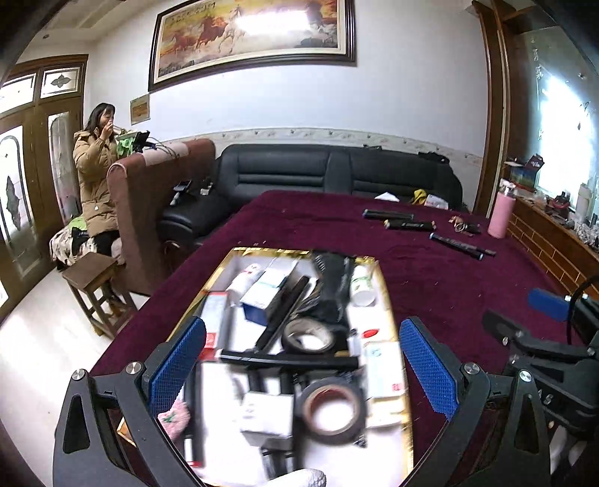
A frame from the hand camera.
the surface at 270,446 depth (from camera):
12.5 cm
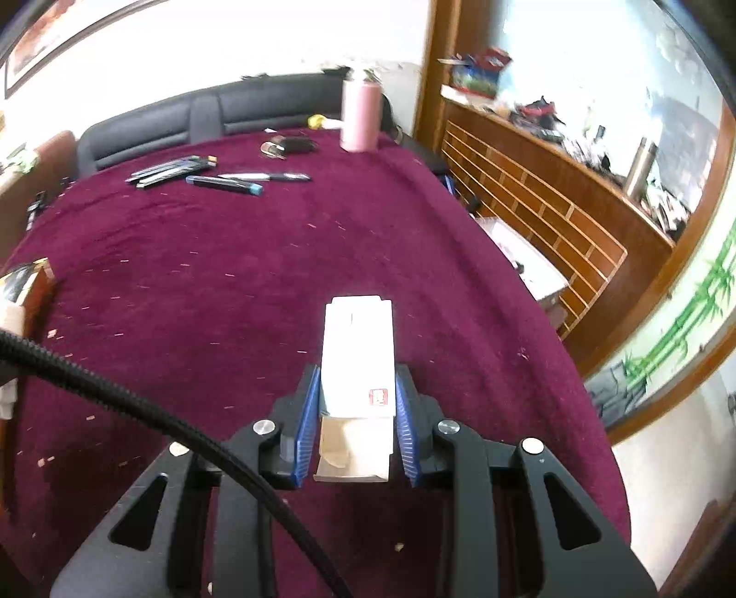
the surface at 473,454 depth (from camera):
6.5 cm
